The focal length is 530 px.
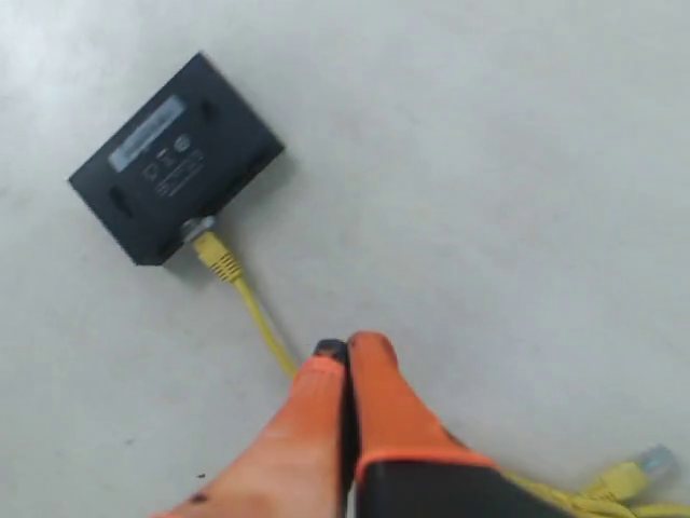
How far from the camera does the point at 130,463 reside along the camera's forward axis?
0.851 ft

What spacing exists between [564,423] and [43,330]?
0.252 meters

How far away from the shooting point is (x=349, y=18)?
0.257 metres

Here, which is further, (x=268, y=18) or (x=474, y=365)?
(x=268, y=18)

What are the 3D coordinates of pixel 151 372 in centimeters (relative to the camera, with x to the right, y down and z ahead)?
(-9.4, 6.6, 26.0)

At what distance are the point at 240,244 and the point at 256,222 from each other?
0.042ft

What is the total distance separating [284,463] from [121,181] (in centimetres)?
20.2

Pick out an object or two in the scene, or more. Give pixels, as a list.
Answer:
- free clear plug (649, 464)

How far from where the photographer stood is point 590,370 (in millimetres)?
233

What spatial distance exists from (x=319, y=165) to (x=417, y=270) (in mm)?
68

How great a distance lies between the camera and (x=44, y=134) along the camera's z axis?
10.83 inches

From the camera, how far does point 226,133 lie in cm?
23.6

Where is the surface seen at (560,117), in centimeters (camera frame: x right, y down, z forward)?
(9.8, -5.4, 24.1)

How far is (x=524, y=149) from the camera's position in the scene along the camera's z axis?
0.242 metres

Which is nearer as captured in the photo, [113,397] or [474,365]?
[474,365]

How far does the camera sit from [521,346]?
237 mm

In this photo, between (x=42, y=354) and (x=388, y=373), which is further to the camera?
(x=42, y=354)

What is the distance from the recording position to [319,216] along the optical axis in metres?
0.253
